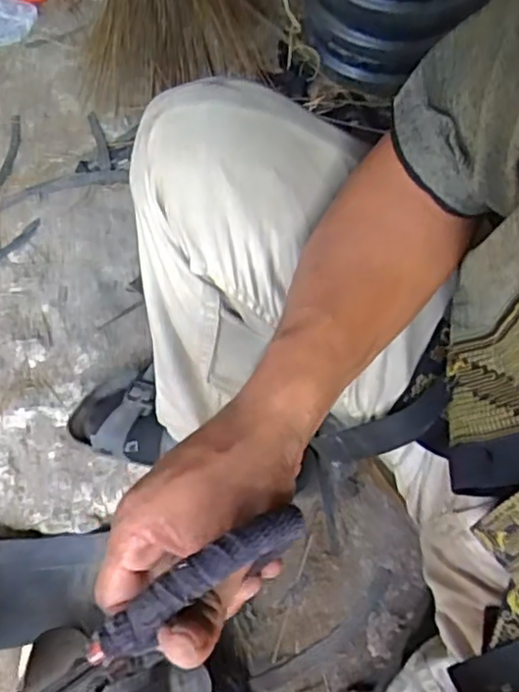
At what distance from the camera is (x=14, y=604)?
0.701 meters

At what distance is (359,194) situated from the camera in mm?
411

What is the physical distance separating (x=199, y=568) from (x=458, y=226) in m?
0.258

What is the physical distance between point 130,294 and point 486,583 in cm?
57.1

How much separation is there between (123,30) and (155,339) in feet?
2.095

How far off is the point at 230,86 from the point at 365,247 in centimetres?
14.1

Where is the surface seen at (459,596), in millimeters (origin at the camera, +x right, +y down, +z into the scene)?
(137, 171, 486)

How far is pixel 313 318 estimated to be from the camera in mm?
363

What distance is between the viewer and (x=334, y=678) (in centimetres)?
71.2

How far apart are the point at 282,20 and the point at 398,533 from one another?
0.837 m

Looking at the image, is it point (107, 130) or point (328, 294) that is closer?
point (328, 294)

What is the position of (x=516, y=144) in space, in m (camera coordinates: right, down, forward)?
(0.126, -0.099, 0.329)

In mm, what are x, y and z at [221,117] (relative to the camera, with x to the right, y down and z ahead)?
(-23, -143, 405)

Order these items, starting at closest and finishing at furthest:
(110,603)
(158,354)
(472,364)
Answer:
(110,603) → (472,364) → (158,354)

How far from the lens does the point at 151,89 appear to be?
0.995 metres

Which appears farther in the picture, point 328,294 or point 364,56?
point 364,56

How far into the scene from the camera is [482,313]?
0.404 meters

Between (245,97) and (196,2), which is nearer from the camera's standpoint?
(245,97)

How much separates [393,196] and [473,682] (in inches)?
11.52

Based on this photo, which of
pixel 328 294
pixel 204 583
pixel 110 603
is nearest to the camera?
pixel 204 583

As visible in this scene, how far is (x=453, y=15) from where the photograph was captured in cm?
91.5

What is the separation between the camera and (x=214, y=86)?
42.0cm

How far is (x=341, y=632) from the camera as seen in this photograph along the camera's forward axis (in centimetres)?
72.5
